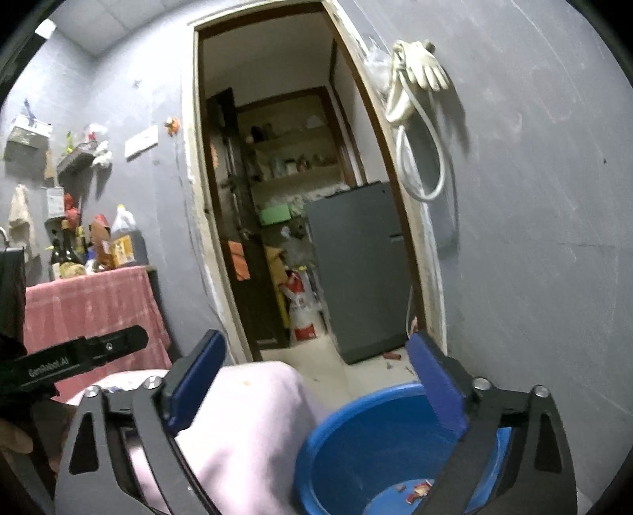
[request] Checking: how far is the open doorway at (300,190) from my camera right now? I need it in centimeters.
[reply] 200.3 centimeters
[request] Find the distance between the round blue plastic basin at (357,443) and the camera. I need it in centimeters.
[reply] 30.9 centimeters
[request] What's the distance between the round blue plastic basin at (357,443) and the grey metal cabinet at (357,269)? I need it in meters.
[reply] 0.868 meters
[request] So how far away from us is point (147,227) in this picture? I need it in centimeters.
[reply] 73.1 centimeters
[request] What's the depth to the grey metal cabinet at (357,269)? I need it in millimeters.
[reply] 1127 millimeters
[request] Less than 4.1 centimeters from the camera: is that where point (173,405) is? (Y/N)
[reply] N
